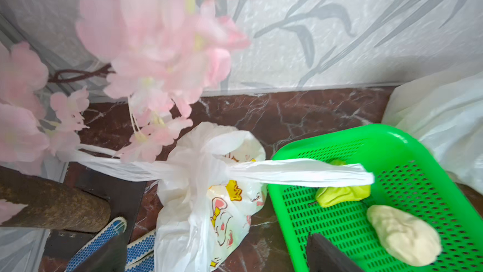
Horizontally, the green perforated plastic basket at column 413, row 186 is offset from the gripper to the right.
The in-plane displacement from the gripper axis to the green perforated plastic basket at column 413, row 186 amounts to 13.0 inches right and 4.7 inches down.
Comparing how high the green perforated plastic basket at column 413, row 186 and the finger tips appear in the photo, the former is higher.
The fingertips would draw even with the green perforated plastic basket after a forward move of 7.1 inches.
